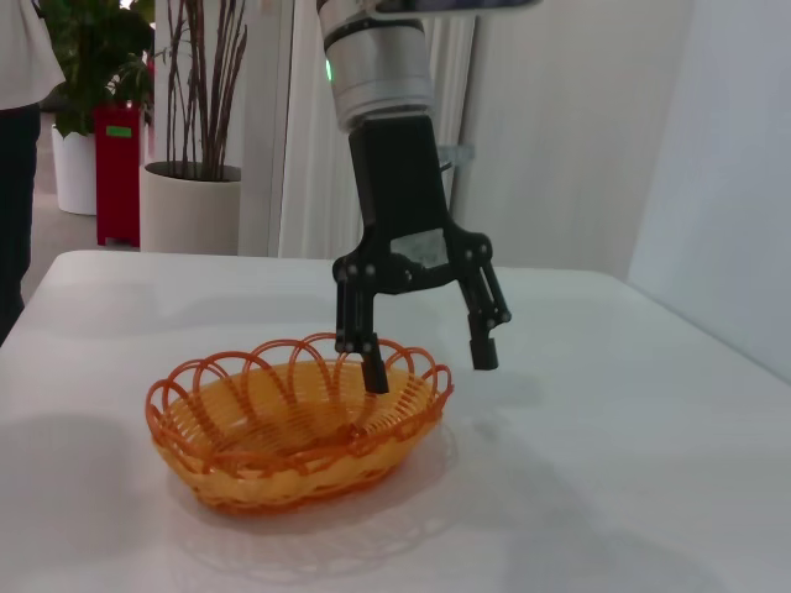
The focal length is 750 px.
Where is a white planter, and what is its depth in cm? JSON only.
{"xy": [72, 151], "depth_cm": 288.0}
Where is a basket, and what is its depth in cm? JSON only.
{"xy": [270, 437], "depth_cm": 41.8}
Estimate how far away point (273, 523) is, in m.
0.358
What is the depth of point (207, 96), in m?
2.158
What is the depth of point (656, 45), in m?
0.890
